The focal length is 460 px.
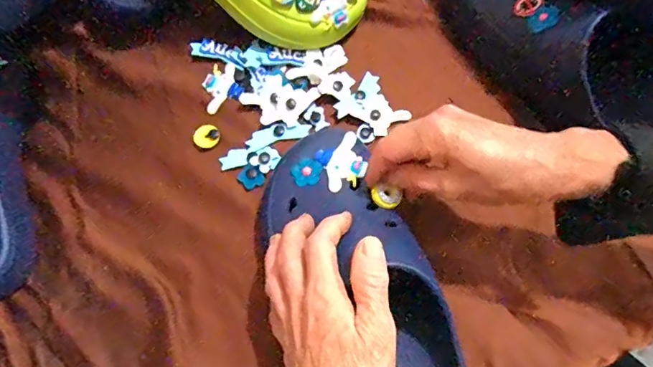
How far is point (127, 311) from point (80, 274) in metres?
0.057

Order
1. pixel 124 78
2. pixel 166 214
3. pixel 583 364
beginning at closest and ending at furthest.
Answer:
pixel 583 364
pixel 166 214
pixel 124 78

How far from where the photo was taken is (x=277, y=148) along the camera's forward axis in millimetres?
449

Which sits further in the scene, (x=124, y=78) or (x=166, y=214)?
(x=124, y=78)

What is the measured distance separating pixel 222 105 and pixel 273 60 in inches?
2.81

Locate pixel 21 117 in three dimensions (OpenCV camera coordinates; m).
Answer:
(-0.301, -0.066, 0.457)

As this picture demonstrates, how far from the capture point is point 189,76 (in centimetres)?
49.4

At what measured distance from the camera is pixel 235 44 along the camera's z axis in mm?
506

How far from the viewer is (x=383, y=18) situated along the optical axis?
0.508m

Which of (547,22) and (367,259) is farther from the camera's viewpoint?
(547,22)

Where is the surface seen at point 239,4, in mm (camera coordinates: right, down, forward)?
(-84, -173, 447)

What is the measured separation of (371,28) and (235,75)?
157 millimetres

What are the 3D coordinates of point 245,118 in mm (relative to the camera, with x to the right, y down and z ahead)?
(-81, -65, 460)

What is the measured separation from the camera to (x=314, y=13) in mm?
453

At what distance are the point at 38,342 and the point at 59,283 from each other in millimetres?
50

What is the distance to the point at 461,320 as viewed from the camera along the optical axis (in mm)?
374

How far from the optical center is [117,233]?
16.70 inches

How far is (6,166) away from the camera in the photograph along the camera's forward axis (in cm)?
44.0

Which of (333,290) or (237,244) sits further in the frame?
(237,244)

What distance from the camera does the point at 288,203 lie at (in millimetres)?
376

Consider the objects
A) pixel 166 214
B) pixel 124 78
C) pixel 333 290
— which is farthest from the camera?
pixel 124 78

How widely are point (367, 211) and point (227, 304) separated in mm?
151

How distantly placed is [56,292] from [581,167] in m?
0.424
